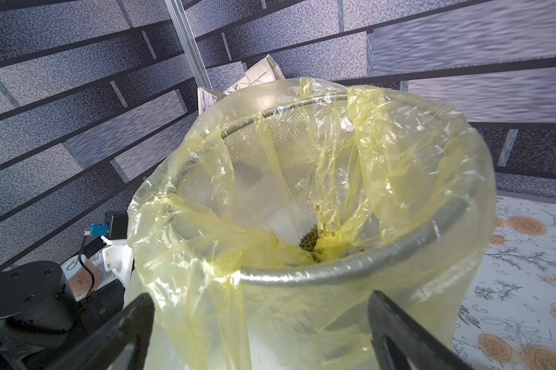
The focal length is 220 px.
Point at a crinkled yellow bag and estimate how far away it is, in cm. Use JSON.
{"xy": [368, 161], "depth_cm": 23.4}
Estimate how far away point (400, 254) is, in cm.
9.4
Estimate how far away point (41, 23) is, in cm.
49.2
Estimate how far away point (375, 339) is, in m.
0.088
